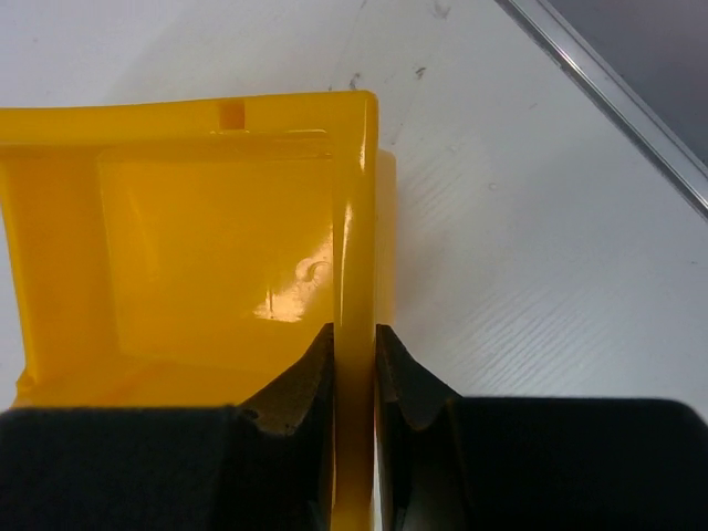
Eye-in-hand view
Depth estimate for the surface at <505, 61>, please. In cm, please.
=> Approximately 21.2 cm.
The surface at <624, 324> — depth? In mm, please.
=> About 211 mm.
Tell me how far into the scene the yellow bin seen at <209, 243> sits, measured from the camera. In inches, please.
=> It's about 7.7 in away.
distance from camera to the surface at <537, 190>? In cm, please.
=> 21.3 cm, roughly.
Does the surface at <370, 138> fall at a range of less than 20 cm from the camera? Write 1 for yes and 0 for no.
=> 1
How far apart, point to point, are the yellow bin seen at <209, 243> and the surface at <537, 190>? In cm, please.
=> I get 15.8 cm.
